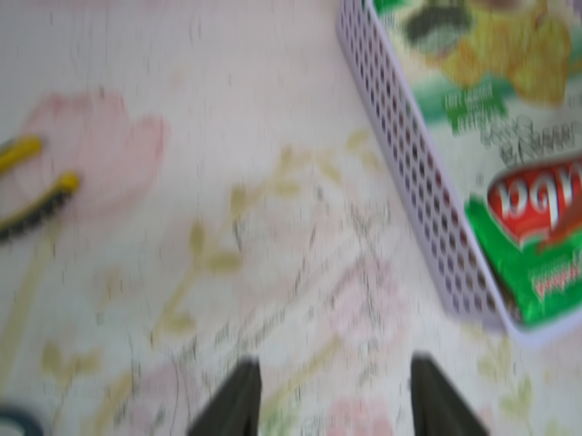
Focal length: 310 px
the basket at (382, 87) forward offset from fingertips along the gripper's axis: 229mm
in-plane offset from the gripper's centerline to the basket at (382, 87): 42mm to the right; 46mm up
